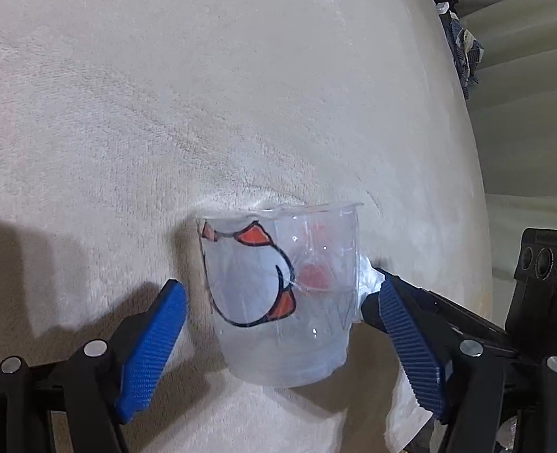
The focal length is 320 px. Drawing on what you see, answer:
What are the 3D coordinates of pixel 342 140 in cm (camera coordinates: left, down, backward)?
(-4.9, -6.6, -24.0)

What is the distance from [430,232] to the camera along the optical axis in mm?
391

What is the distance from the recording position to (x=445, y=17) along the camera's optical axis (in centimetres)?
107.3

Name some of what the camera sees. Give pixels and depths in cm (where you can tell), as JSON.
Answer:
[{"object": "beige bed cover", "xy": [126, 63], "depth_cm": 11.8}, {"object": "clear plastic cup", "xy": [283, 293]}]

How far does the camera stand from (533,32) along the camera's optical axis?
106.7 centimetres

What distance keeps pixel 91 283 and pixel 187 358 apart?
0.059 m

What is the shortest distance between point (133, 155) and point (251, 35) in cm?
11.5

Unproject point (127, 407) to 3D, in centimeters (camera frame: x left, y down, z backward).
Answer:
(3.9, 4.7, -6.7)

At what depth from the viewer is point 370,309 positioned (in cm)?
15.9

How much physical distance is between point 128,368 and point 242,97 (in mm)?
147

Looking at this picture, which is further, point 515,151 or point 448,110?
point 515,151

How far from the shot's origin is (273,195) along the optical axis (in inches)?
7.28

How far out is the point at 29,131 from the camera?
0.089m

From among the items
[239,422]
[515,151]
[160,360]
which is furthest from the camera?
[515,151]

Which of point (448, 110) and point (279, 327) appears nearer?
point (279, 327)

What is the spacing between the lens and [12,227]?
0.086 m

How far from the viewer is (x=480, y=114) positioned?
1.290m

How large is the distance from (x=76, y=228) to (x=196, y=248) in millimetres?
57
